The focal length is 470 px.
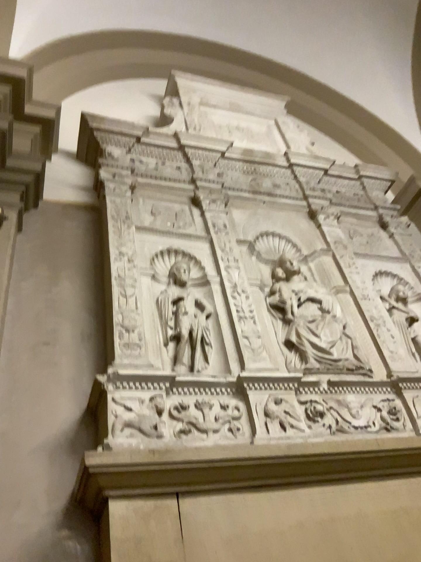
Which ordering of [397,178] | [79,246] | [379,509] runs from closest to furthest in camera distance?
[379,509]
[79,246]
[397,178]

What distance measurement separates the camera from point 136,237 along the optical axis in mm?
2436

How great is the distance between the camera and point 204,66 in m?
4.25

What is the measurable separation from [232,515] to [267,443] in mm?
283

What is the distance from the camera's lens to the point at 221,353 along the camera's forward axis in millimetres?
2111

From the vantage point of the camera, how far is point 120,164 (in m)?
2.69

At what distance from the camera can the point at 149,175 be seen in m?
2.80

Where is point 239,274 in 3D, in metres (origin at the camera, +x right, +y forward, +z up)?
(0.14, 2.43, 0.03)

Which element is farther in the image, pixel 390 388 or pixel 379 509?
pixel 390 388

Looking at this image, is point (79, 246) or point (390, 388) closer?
point (390, 388)

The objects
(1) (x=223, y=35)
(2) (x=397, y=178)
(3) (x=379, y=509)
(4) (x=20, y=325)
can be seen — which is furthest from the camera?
(1) (x=223, y=35)

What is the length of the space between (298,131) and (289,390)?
2.34 m

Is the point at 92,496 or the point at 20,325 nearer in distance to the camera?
the point at 92,496

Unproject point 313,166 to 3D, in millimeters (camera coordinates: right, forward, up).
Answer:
(739, 3410, 814)

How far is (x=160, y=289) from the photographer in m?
2.26

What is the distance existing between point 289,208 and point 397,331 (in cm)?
103

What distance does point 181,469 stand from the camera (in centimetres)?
156

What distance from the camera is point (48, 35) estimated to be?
127 inches

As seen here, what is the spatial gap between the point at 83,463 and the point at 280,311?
1.21 meters

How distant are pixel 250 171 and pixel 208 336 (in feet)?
4.80

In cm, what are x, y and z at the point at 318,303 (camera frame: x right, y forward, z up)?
(56, 249, -12)

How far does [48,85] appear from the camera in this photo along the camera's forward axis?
10.6ft

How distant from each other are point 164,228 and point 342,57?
2.78 metres
